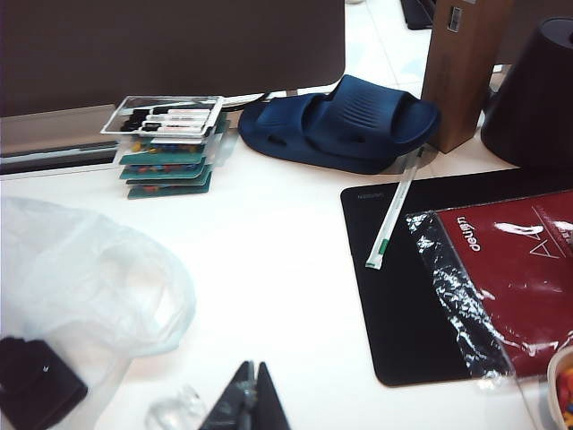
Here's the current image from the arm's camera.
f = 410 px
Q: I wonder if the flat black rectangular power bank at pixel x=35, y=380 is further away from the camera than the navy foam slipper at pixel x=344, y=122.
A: nope
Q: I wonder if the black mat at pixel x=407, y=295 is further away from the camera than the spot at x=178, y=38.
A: nope
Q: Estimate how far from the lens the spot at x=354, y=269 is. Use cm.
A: 50.6 cm
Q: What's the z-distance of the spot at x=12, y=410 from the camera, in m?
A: 0.420 m
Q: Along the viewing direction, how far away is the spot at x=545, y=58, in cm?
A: 50.3 cm
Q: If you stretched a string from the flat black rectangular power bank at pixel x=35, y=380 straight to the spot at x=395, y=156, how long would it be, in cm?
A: 51.5 cm
